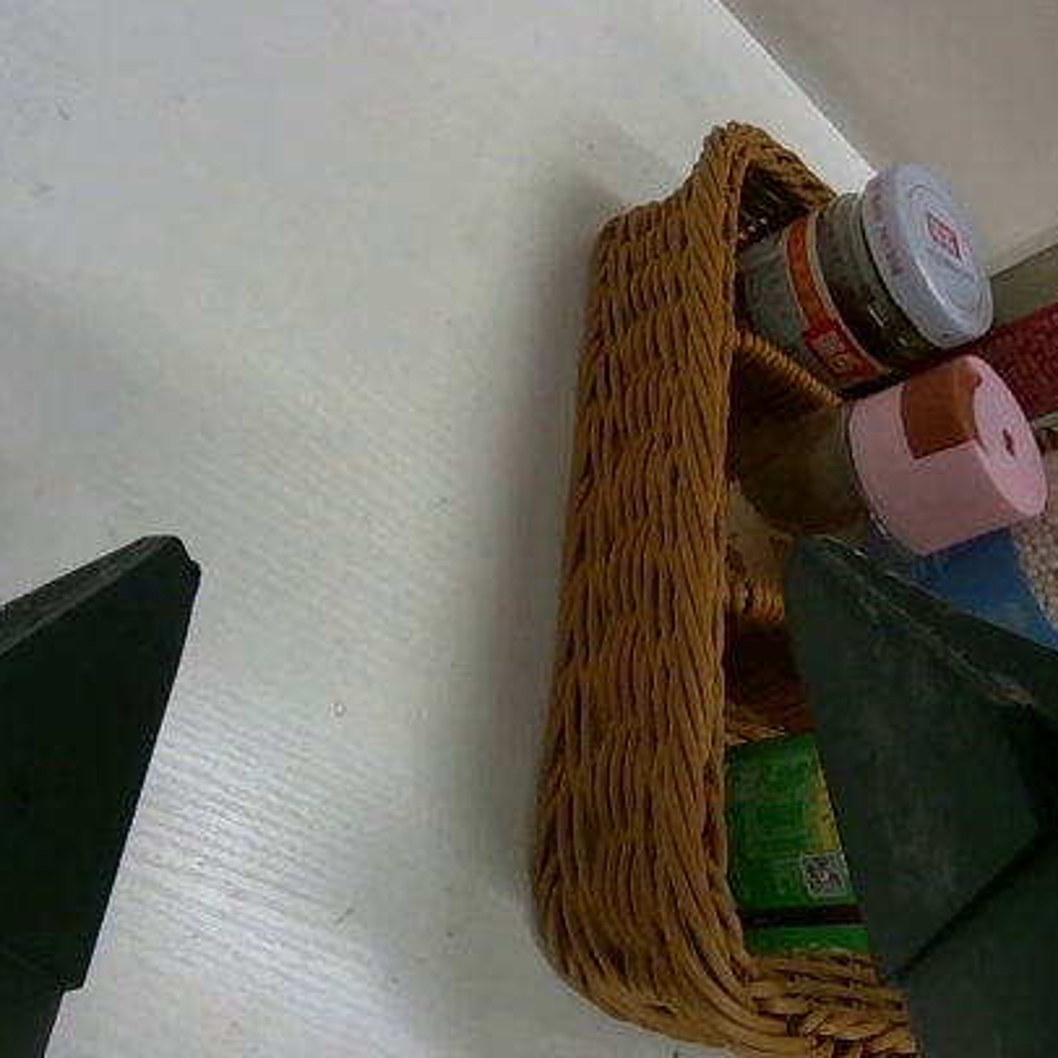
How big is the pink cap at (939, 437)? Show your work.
Real size ~ 4.4 cm
Edge pixels: (918, 378), (974, 535)
Apparent size = sqrt((974 - 918)**2 + (535 - 378)**2) = 167 px
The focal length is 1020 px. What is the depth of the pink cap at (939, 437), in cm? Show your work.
Depth = focal length * real size / apparent size = 1020 * 4.4 / 167 = 26.9 cm
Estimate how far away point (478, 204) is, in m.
0.346
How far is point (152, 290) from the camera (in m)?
0.251
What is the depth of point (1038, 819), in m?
0.080
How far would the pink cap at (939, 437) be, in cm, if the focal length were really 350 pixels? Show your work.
Depth = focal length * real size / apparent size = 350 * 4.4 / 167 = 9.2 cm
